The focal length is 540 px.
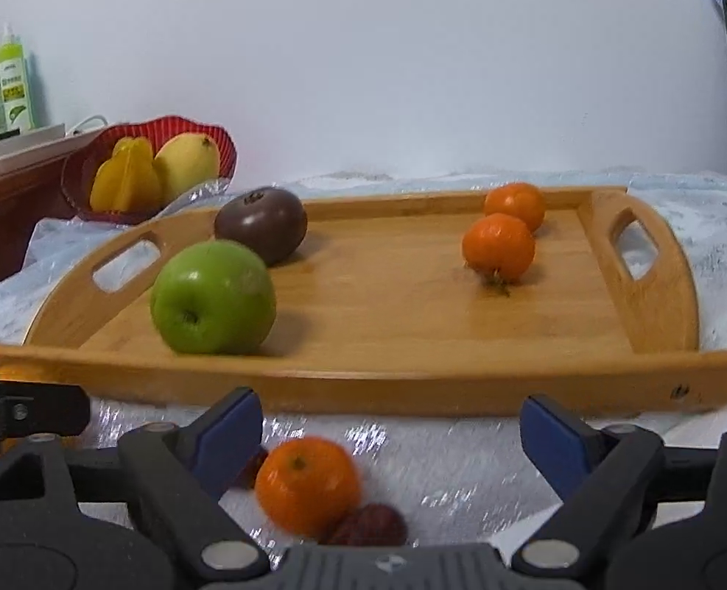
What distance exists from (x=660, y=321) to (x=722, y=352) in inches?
1.61

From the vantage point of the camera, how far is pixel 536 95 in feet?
2.320

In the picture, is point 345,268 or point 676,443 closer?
point 676,443

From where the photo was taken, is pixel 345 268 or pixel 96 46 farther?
pixel 96 46

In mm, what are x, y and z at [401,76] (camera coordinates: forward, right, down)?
(731, 52, -308)

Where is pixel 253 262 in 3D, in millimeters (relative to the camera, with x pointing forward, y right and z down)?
(251, -51, -15)

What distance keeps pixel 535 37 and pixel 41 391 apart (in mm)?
728

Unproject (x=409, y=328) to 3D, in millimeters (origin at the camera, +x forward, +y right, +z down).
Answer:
(275, 23, 17)

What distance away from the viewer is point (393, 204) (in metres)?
0.440

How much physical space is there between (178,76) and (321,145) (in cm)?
26.0

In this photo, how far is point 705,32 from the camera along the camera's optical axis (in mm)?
616

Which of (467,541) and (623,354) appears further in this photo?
(623,354)

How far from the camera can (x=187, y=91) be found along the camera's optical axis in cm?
79.0

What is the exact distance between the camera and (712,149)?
681 mm

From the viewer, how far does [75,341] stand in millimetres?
300

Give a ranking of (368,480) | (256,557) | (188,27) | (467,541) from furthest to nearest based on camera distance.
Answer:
(188,27) → (368,480) → (467,541) → (256,557)

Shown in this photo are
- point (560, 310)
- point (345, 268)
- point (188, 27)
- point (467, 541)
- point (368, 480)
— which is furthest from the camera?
point (188, 27)

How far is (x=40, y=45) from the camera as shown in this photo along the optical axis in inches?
31.15

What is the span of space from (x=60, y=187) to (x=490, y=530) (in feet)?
2.172

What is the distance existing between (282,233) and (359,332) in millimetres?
119

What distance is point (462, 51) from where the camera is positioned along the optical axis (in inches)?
27.62

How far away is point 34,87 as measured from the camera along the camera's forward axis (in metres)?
0.825

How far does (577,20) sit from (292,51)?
41.2 cm
